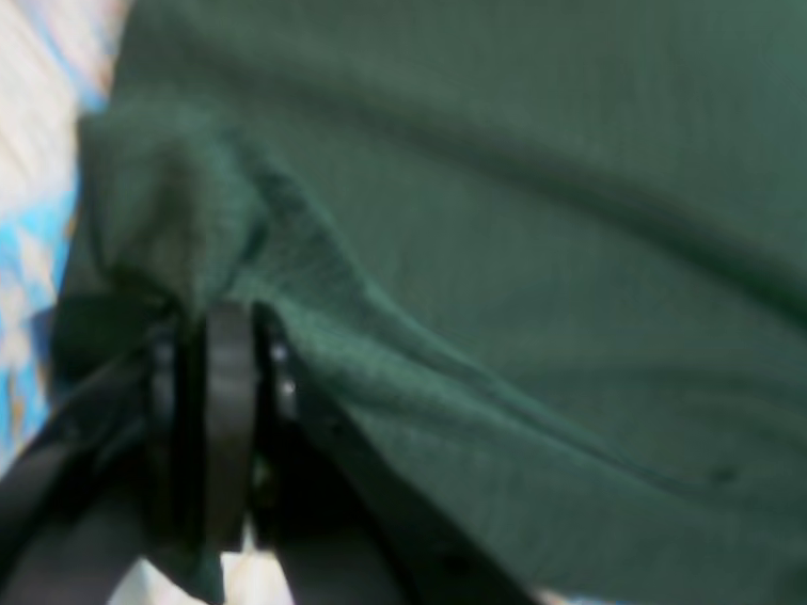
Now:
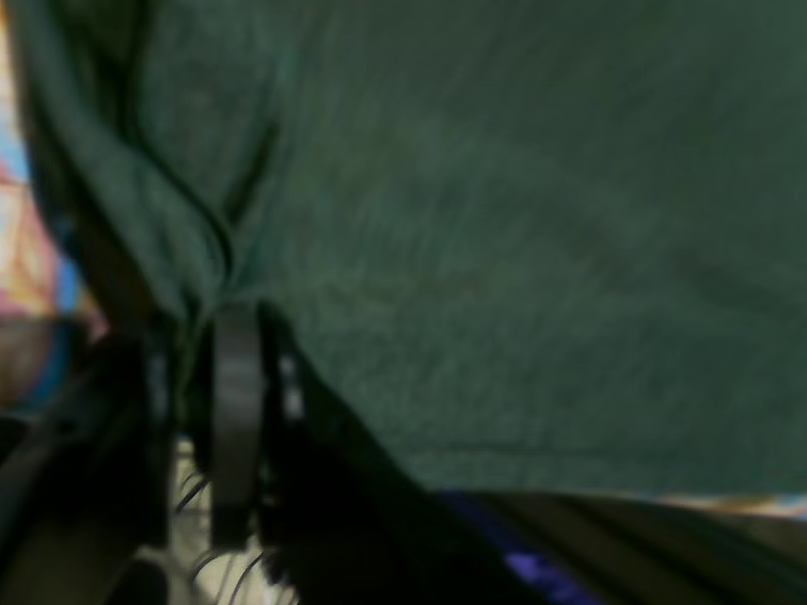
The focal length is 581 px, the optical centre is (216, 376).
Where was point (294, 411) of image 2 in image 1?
on the gripper
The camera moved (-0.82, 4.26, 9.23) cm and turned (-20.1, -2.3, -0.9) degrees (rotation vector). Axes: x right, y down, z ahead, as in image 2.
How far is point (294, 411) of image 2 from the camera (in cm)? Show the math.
Match in image 1: it moves with the camera, so can't triangulate
Estimated depth: about 8.9 cm
